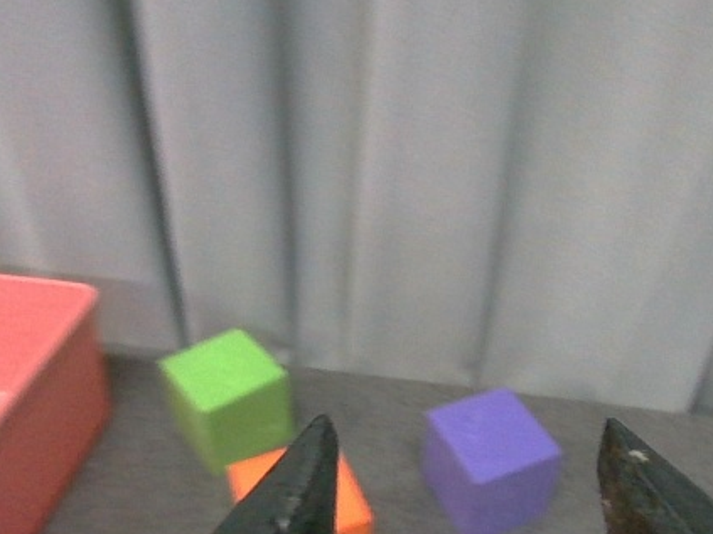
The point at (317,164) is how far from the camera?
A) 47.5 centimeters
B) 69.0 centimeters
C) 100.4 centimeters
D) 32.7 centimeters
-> A) 47.5 centimeters
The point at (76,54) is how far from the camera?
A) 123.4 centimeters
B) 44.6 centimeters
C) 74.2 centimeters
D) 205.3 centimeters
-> B) 44.6 centimeters
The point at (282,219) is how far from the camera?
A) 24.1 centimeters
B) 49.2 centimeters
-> B) 49.2 centimeters
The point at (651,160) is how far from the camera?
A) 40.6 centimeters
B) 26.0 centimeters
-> A) 40.6 centimeters
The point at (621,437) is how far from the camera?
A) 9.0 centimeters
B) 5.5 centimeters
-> A) 9.0 centimeters
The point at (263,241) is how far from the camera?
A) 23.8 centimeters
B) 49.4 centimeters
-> B) 49.4 centimeters
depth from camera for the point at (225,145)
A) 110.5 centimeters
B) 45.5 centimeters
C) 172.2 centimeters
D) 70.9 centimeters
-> B) 45.5 centimeters
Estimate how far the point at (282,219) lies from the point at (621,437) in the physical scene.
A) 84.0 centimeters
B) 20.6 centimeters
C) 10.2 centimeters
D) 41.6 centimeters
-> D) 41.6 centimeters
